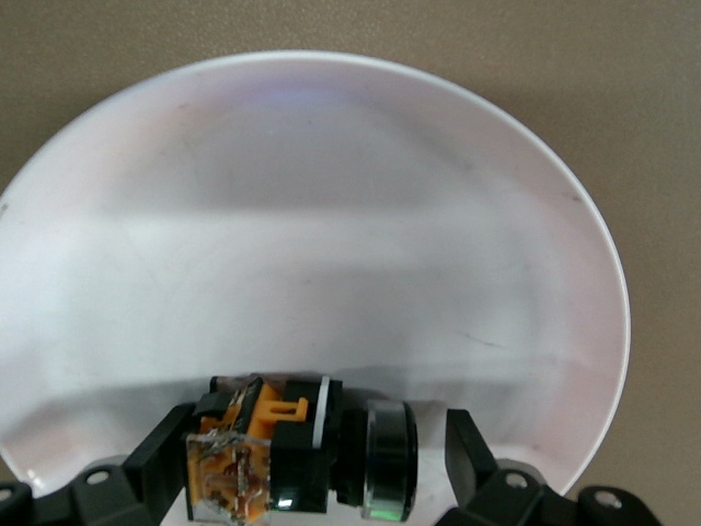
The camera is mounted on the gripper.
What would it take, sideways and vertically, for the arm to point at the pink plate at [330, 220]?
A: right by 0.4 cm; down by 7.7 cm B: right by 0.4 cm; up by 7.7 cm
B
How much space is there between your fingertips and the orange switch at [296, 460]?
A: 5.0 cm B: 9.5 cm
A
